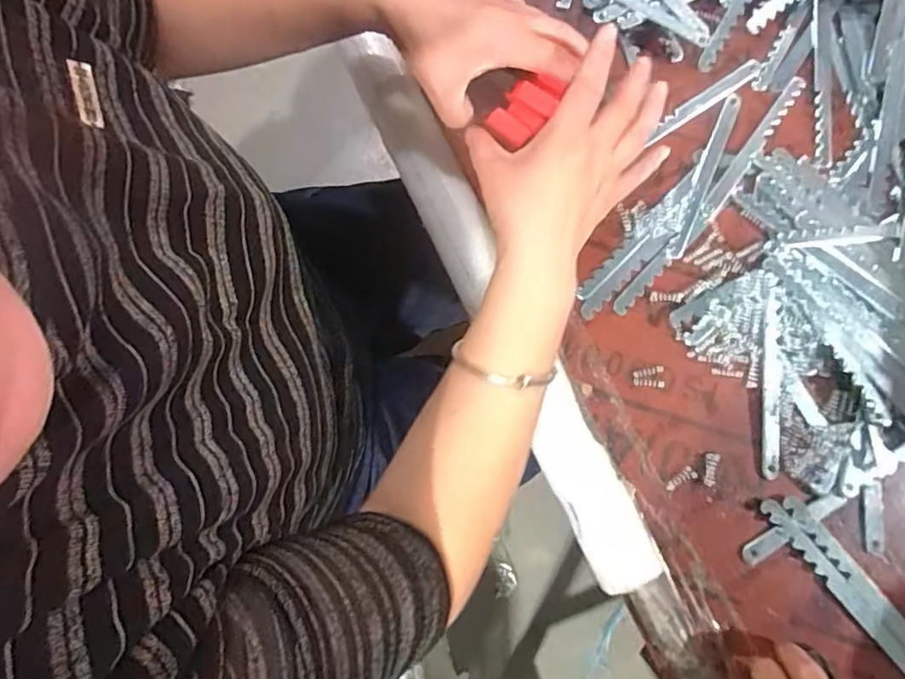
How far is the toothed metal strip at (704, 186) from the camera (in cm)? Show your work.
Edges: (733, 94), (675, 258)
Real size ~ 13.7 cm
Size in the image = sqrt((733 - 675)**2 + (258 - 94)**2) = 174 px
Focal length ~ 610 px
Depth = focal length * real size / size in the image = 610 * 13.7 / 174 = 48.0 cm
